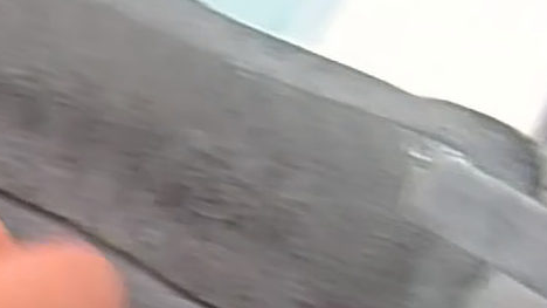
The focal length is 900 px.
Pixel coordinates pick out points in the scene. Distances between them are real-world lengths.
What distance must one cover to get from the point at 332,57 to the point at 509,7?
57mm

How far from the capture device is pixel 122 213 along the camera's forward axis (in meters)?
0.26

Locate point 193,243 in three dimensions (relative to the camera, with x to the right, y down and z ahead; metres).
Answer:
(-0.023, 0.025, 0.258)

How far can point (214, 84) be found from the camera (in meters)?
0.27

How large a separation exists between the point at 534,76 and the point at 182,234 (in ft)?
0.38

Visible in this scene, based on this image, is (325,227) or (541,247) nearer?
(541,247)

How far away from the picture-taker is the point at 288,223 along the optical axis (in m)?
0.26

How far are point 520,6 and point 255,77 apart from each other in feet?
0.28

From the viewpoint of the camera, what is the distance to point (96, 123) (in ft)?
0.88

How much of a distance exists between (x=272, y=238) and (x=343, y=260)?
2.0 centimetres

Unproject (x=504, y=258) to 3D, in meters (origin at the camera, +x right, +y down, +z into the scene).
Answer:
(0.053, 0.024, 0.222)

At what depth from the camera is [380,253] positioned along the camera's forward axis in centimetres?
26.1

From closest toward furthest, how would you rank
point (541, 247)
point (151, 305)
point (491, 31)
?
1. point (541, 247)
2. point (151, 305)
3. point (491, 31)

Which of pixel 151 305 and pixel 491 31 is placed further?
pixel 491 31

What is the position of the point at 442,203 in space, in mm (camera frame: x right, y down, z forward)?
(40, 12, 225)

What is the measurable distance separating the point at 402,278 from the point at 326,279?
21 millimetres

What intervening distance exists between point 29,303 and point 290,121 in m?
0.14

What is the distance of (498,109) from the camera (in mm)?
282

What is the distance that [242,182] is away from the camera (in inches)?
10.41

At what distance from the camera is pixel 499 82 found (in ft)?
0.94

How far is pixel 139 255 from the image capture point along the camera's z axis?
257mm

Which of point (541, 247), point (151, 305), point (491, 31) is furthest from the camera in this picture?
point (491, 31)
